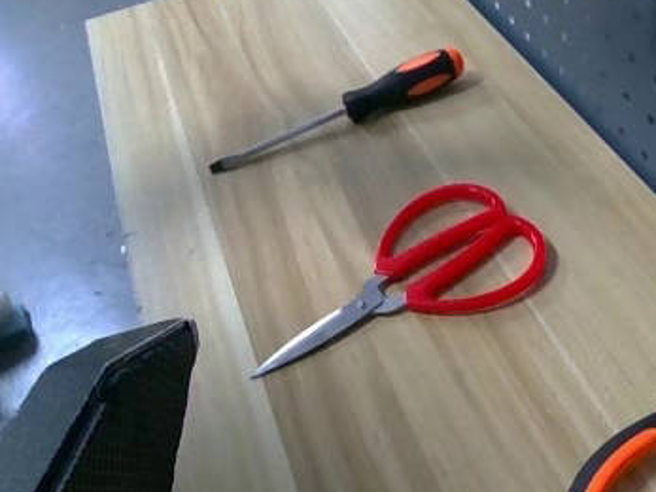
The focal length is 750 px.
Of pixel (55,301) and pixel (120,63), the one in front from the camera's view is pixel (120,63).
The camera sees pixel (345,186) at a depth of 17.7 inches.
Of pixel (44,301) and pixel (471,343), the lower depth value goes to pixel (471,343).
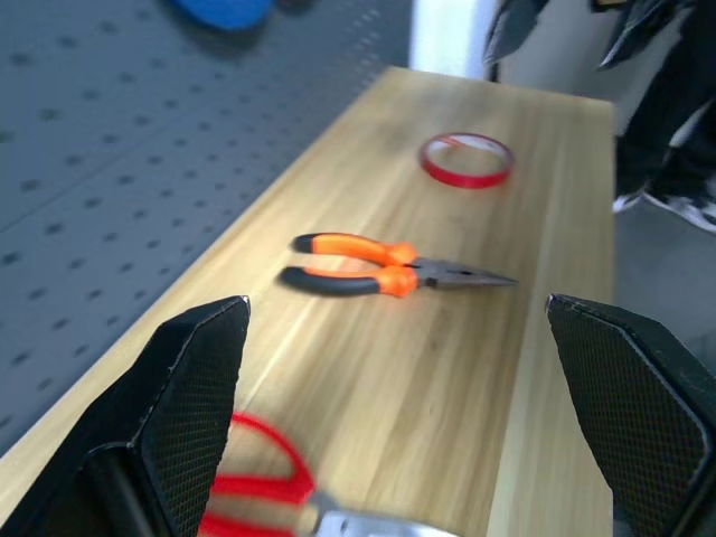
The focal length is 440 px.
Of pixel (520,373) and pixel (218,48), the one in front from the camera's view is pixel (520,373).
The camera sees pixel (19,323) at a depth of 9.1 inches.
Of pixel (495,150) and pixel (583,333), the lower depth value goes to pixel (583,333).
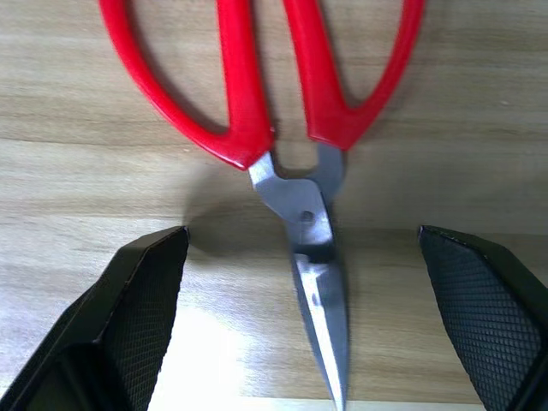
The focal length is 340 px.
Of pixel (264,240) and pixel (463,248), the one in front from the camera's view is pixel (463,248).
The camera sees pixel (319,265) at a depth of 4.1 inches.
